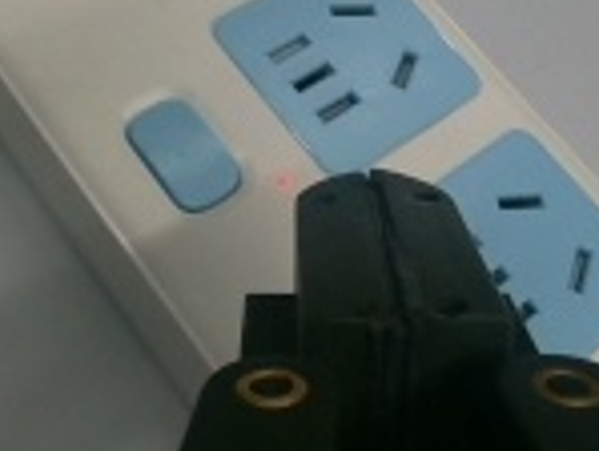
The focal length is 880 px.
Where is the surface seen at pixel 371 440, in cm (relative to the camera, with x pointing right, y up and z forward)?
(0.6, -1.9, 7.9)

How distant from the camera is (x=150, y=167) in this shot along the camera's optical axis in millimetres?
128

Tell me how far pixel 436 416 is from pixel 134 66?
0.256 feet

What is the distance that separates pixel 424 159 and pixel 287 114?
2.3cm

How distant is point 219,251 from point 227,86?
0.027 m

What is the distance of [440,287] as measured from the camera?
0.271 ft

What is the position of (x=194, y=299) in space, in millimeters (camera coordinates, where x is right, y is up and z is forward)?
(-15, -10, 122)

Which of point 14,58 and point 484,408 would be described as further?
point 14,58

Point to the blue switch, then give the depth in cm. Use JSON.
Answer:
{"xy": [178, 151], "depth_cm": 13.0}

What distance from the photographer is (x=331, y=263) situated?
87mm

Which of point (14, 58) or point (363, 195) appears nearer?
point (363, 195)

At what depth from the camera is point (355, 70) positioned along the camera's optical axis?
141mm

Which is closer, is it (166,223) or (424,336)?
(424,336)

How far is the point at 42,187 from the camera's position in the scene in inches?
5.63

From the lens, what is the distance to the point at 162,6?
0.454ft

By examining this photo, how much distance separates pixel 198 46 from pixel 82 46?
0.059 ft

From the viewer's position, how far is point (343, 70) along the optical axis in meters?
0.140

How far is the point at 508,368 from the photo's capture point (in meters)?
0.076
